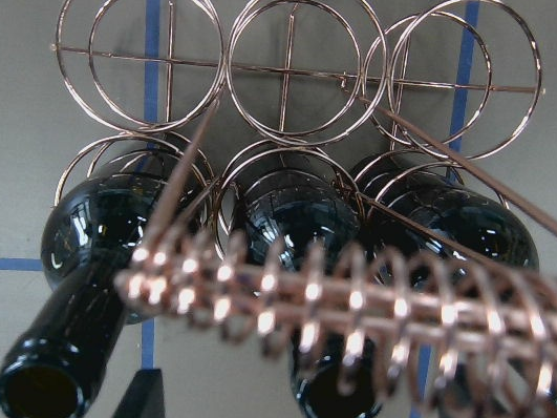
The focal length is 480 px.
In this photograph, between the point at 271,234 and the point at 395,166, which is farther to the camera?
the point at 395,166

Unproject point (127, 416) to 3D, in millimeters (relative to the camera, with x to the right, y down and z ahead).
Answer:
(-37, 51, 119)

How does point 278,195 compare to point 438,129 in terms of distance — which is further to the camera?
point 438,129

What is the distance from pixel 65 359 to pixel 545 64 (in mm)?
388

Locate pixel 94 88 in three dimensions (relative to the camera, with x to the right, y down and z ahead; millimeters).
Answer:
(-135, -88, 351)

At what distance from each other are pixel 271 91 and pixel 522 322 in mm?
305

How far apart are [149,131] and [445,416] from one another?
9.33 inches

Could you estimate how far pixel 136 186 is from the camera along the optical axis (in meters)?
0.22

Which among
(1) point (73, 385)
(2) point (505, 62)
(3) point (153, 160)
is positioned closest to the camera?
(1) point (73, 385)

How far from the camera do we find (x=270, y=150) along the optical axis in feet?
1.20

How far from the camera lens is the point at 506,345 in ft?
0.24

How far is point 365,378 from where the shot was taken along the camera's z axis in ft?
0.47

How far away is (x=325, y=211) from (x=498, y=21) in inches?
9.67

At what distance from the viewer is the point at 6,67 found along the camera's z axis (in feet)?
1.13

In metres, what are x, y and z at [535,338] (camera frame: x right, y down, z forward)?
(0.043, 0.022, 0.083)

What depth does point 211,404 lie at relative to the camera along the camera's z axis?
0.42m

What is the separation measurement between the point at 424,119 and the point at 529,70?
0.287ft

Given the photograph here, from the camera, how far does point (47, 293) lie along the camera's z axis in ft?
1.27

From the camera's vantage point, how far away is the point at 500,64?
37.0cm

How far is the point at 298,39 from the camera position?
0.35m

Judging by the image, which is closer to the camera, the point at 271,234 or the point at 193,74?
the point at 271,234

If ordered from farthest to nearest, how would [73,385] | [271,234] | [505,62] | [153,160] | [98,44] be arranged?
[505,62]
[98,44]
[153,160]
[271,234]
[73,385]

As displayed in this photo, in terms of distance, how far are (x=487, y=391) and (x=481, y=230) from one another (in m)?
0.10
